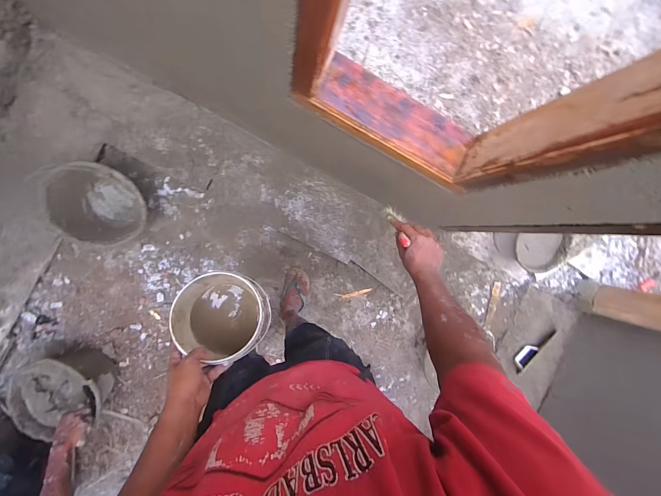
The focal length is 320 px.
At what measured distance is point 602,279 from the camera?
62.16 inches

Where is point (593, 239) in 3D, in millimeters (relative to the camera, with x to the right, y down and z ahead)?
(1260, -41, 1515)

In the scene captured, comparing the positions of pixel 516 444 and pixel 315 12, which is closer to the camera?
pixel 516 444

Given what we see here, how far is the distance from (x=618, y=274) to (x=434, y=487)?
1.95 metres

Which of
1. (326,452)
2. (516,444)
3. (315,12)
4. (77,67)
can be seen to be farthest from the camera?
(77,67)

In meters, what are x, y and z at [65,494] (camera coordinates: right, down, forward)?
(-0.794, 0.738, 0.946)

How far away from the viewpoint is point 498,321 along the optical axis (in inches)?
60.33

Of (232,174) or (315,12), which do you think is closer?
(315,12)

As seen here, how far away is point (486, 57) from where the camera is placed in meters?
1.37

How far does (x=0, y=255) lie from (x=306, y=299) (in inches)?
45.05

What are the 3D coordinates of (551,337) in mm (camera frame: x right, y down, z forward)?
(1091, 442, 1559)

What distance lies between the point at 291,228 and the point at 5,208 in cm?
98.3

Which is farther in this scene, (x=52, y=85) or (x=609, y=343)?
(x=609, y=343)

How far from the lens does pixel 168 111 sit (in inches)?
46.64

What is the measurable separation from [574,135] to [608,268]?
5.063 feet

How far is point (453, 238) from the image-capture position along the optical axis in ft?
4.78

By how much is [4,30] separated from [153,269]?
2.897 feet

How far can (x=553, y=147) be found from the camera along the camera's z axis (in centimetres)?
50.5

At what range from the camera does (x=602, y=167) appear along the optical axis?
47.9 cm

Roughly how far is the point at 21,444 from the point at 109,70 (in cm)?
137.0

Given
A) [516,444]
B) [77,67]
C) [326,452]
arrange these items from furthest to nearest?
[77,67] → [326,452] → [516,444]

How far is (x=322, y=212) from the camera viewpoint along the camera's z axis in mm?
1332

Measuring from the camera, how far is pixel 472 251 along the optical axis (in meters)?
1.49
